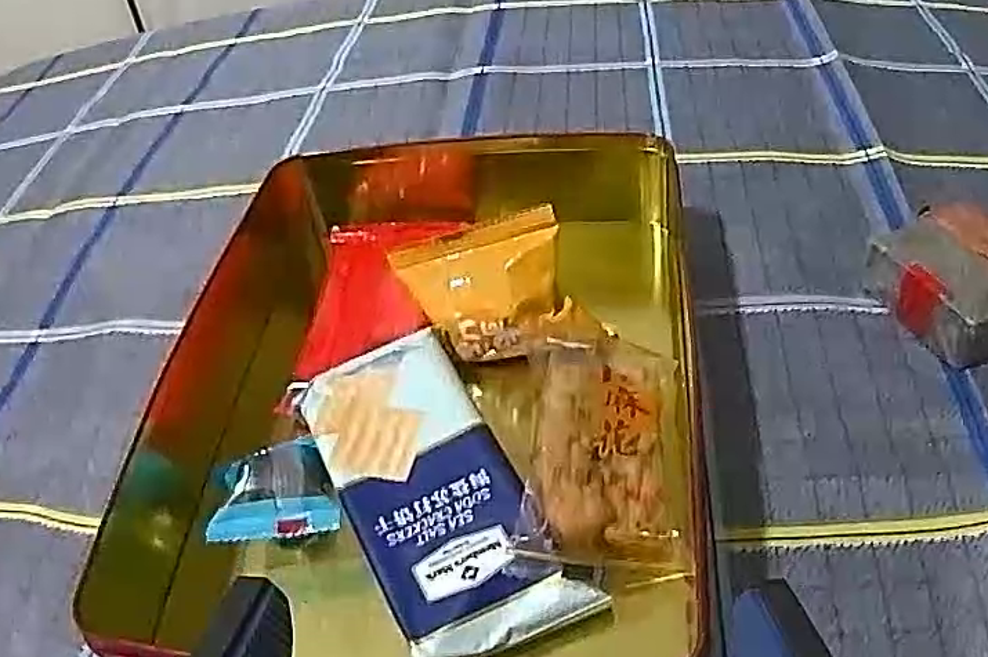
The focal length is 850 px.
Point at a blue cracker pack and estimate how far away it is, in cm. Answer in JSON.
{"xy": [429, 486], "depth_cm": 26.6}
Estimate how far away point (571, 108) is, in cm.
45.7
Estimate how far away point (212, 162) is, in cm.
47.2
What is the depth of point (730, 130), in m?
0.426
